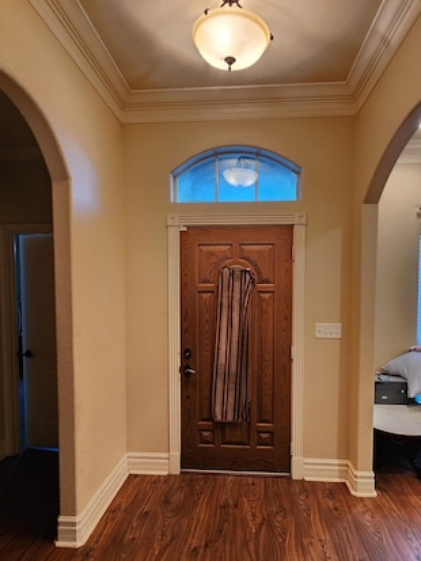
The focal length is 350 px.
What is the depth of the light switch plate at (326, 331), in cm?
276.4
